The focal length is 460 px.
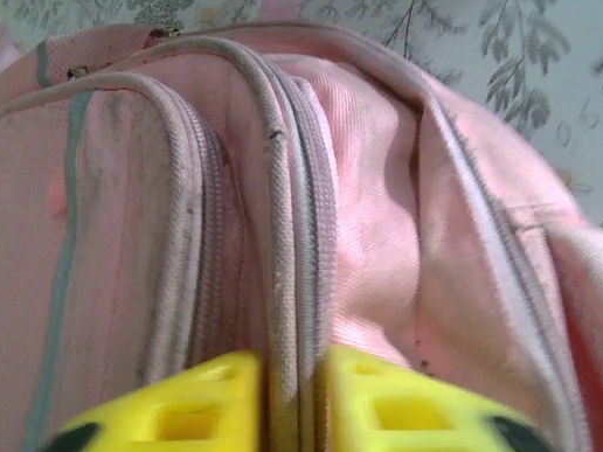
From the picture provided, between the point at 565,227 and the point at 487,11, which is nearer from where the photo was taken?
the point at 565,227

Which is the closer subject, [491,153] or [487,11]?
[491,153]

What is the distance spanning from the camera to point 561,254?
0.123 meters

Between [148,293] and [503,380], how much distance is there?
84 mm

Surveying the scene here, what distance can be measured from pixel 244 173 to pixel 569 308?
9.1cm

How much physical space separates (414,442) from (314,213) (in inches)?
1.92

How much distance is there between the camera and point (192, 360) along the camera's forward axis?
99mm

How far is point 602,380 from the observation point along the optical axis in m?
0.115

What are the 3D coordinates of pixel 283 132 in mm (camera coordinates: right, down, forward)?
(-4, -20, 99)

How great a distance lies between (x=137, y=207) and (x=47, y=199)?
0.048 meters

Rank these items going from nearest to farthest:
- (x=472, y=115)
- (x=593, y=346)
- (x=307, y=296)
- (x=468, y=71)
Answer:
(x=307, y=296), (x=593, y=346), (x=472, y=115), (x=468, y=71)

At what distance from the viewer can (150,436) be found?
6.7 centimetres

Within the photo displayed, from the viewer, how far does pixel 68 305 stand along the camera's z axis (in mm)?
126

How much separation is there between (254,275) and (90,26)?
0.378 m

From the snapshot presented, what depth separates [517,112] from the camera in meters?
0.206

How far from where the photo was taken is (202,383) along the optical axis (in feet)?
0.252

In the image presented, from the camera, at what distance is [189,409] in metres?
0.073

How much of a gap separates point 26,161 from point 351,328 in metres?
0.122

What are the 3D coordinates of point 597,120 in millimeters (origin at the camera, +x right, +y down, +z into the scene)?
(124, -44, 191)

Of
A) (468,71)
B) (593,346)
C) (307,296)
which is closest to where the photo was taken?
(307,296)

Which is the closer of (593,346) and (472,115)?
(593,346)

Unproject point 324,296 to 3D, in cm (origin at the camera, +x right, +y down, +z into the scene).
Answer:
(0.4, 1.4, 9.2)

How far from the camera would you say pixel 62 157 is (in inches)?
5.46
